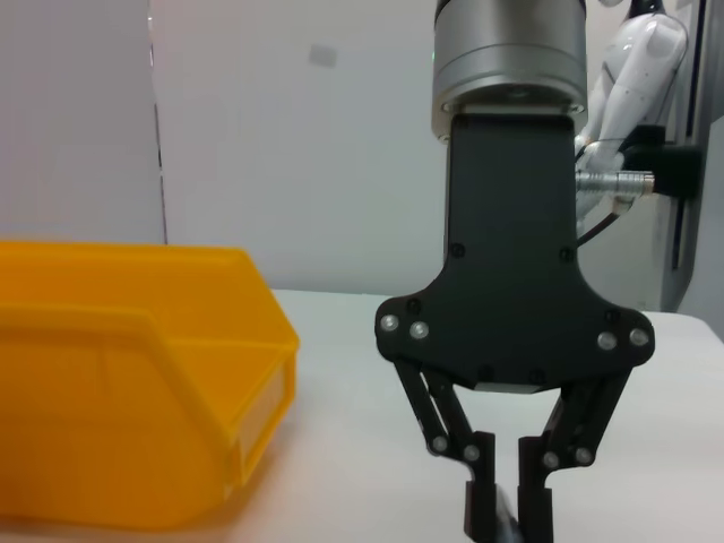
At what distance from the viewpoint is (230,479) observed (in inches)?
13.10

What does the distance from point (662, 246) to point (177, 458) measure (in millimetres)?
1877

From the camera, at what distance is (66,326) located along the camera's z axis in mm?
307

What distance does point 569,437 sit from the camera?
21.7 centimetres

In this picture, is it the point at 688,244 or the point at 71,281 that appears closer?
the point at 71,281

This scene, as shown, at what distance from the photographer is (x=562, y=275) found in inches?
8.44

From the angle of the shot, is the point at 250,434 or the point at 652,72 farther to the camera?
the point at 652,72

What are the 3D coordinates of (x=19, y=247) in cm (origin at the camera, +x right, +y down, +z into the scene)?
(-22.1, -1.8, 46.0)

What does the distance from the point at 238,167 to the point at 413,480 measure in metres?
0.509

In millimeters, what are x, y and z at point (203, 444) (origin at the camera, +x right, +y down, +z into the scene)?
(-68, 76, 310)

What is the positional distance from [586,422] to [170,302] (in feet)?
0.962

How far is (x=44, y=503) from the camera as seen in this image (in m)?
0.348

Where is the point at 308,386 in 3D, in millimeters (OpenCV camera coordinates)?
(-36, 86, 531)

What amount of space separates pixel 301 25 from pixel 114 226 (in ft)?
1.043

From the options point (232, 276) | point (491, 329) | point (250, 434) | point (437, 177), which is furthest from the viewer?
point (437, 177)

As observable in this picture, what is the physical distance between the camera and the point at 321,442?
0.441 metres

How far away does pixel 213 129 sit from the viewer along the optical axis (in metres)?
0.804

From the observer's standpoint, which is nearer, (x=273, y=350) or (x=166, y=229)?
(x=273, y=350)

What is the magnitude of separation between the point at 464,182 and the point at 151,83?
2.147 ft

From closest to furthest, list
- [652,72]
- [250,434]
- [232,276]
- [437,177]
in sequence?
[250,434], [232,276], [437,177], [652,72]

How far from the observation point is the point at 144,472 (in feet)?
1.067

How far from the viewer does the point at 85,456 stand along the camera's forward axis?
1.086ft

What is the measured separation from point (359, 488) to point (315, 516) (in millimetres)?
35
